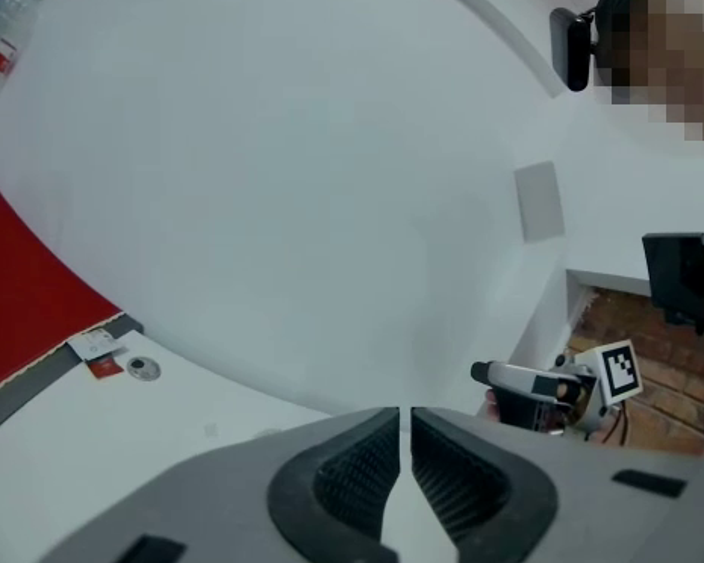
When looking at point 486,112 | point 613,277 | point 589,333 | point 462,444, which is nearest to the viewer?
point 462,444

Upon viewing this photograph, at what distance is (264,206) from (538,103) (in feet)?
3.436

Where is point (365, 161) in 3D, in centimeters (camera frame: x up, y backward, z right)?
(29.3, -52.6, 2.4)

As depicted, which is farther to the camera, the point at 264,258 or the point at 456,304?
the point at 456,304

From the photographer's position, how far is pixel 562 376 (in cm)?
16.4

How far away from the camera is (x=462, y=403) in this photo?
0.561 meters

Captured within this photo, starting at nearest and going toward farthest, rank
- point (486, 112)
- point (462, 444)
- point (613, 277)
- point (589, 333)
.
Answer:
1. point (462, 444)
2. point (613, 277)
3. point (589, 333)
4. point (486, 112)

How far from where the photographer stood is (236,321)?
1.696 feet

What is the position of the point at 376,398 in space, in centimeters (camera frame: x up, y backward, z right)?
(-32.6, -58.9, 5.7)

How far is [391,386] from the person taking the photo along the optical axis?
594 mm

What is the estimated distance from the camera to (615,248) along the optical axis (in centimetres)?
36.1

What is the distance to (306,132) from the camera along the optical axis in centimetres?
49.7

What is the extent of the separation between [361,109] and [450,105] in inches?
10.84

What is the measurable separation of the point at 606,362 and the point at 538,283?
458 millimetres

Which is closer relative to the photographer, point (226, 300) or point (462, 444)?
point (462, 444)

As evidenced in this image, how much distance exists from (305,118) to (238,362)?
23.25 inches

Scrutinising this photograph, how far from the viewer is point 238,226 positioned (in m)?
0.499

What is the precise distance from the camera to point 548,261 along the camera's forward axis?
1.670 ft

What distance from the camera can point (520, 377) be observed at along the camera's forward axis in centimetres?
18.5

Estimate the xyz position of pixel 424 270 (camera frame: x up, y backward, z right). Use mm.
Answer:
(31, -577, 189)

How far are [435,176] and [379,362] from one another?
52.4 centimetres

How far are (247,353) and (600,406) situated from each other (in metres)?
0.639

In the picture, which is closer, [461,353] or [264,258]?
[264,258]
